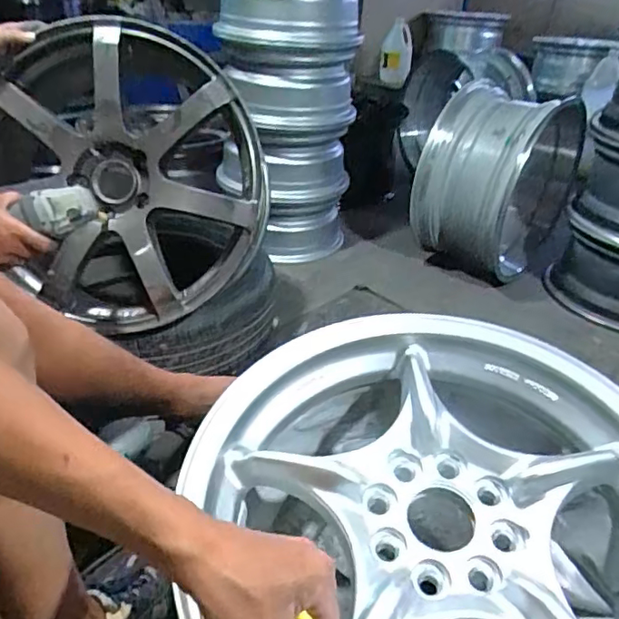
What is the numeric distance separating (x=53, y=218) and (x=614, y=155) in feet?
3.818

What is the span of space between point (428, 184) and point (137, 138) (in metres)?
0.791

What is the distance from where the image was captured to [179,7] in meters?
2.175

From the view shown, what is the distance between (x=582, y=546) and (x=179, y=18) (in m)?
2.287

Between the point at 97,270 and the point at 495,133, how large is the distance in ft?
3.183

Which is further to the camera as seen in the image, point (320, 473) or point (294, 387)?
point (294, 387)

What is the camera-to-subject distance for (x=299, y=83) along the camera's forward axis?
127.2 centimetres

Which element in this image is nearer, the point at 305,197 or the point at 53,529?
the point at 53,529

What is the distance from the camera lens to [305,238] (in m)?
1.505

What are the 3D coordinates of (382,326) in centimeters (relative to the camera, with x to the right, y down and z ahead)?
(7.2, 1.7, 56.2)

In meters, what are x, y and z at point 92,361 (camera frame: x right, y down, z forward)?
(-0.294, 0.071, 0.768)

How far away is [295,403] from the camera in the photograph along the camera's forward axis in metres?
0.539

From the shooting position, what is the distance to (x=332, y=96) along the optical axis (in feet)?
4.326

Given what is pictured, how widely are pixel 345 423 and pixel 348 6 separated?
3.070ft

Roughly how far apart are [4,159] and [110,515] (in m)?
0.826

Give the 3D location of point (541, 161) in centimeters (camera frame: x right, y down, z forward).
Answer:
(61.7, -39.5, 151.1)

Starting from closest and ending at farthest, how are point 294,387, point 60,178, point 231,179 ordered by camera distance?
1. point 294,387
2. point 60,178
3. point 231,179

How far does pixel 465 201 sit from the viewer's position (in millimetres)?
1396

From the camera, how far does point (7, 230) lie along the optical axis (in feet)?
2.415

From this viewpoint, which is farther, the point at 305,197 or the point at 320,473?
the point at 305,197

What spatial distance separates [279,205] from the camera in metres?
1.428

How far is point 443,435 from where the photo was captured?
0.497 m

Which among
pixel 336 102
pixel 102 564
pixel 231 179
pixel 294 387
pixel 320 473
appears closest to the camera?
pixel 320 473
